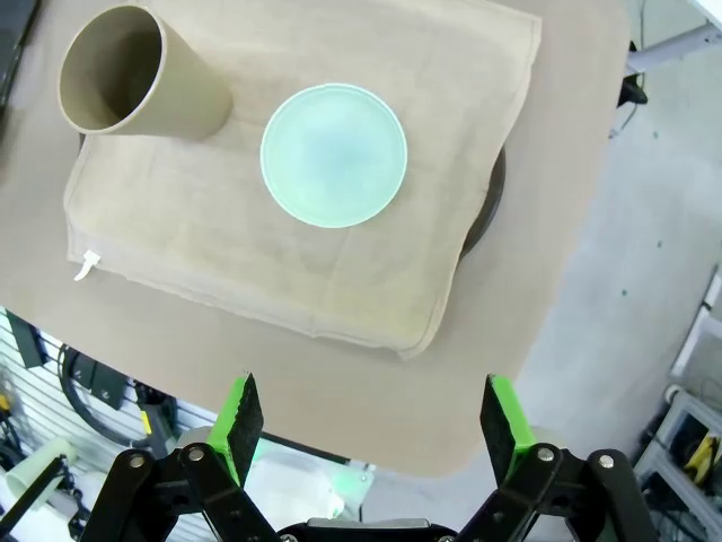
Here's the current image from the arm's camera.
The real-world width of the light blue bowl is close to 4.5 inches.
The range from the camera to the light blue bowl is 13.2 inches.
